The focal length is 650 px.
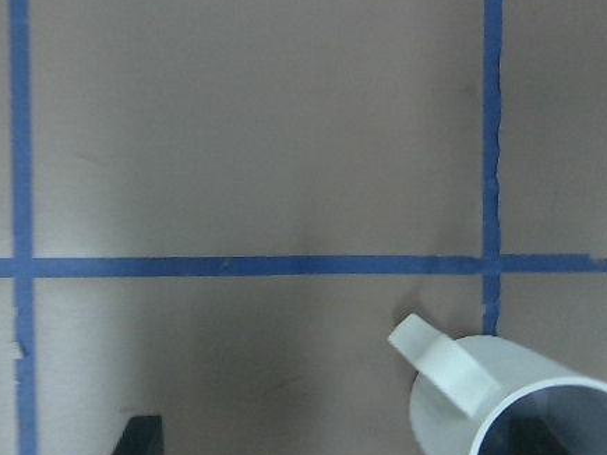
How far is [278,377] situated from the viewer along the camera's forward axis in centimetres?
34.1

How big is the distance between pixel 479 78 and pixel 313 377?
6.90 inches

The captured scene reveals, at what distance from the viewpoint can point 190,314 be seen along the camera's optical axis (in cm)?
33.2

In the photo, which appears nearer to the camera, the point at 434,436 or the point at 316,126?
the point at 434,436

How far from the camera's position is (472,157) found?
33.5 cm

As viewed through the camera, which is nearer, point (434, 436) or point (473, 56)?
point (434, 436)

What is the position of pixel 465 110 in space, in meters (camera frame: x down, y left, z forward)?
(-0.059, -0.082, 0.332)

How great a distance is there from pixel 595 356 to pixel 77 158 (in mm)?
290

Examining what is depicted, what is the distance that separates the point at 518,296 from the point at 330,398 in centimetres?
11.3

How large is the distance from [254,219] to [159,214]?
0.047 metres

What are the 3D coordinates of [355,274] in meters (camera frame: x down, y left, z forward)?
(0.024, -0.026, 0.338)

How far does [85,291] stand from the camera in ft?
1.067

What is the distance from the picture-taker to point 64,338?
1.073ft

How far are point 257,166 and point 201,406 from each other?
12.7cm

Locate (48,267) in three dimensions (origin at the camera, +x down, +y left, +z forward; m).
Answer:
(0.020, 0.127, 0.322)

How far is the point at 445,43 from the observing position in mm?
326

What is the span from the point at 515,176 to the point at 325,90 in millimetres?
108

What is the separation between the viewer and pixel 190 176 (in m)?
0.323

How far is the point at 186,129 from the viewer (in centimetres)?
31.9

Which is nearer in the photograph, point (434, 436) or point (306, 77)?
point (434, 436)

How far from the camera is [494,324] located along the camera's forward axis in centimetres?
34.9
